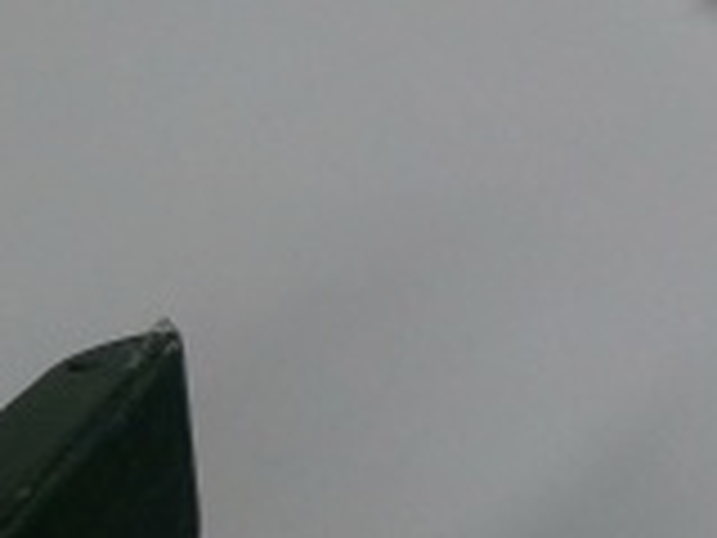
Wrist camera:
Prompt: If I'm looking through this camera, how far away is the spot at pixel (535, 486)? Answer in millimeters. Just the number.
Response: 162

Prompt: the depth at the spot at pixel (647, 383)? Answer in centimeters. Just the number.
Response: 17

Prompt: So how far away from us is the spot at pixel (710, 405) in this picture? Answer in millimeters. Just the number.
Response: 168

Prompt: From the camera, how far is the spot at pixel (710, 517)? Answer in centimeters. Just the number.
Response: 15

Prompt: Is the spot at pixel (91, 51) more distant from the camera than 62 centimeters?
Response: No

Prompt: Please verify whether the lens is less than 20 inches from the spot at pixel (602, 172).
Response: Yes

